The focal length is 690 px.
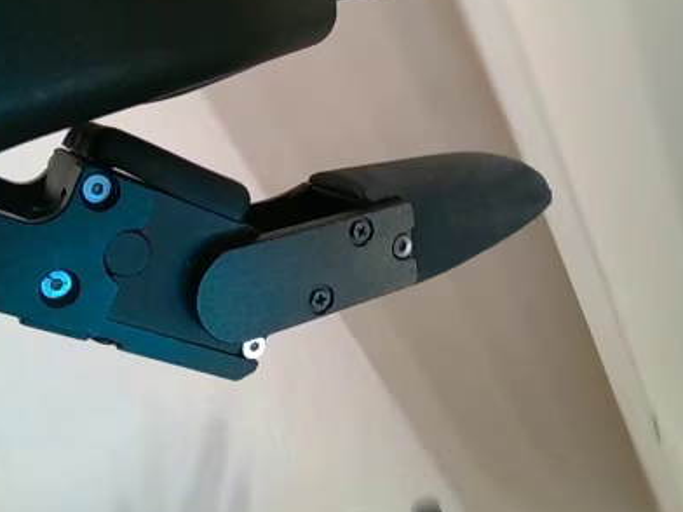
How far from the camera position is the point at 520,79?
0.582 m

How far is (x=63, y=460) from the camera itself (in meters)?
0.310

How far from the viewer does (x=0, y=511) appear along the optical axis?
273mm

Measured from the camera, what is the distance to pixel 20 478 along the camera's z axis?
0.285 meters

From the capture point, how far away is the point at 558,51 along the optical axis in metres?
0.578
